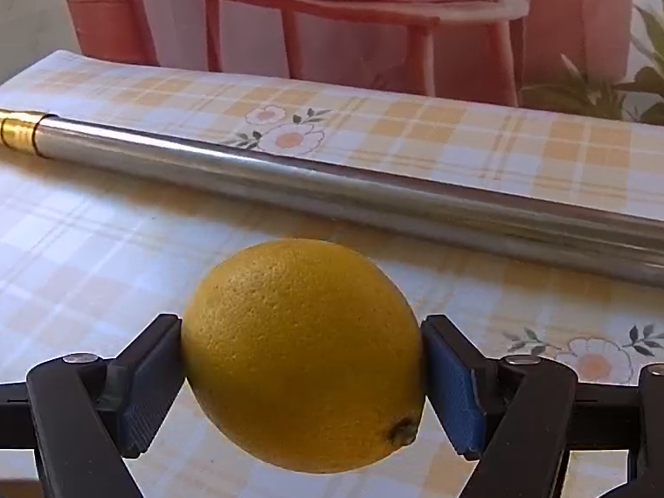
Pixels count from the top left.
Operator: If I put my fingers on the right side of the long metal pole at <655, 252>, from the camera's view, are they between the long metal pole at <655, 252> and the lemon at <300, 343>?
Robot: No
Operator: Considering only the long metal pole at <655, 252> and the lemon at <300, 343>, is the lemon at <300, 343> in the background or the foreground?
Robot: The foreground
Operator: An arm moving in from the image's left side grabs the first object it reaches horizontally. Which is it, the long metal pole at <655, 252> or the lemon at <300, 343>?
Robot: The lemon
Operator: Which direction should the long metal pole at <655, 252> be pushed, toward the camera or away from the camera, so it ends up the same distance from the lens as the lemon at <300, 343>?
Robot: Toward the camera
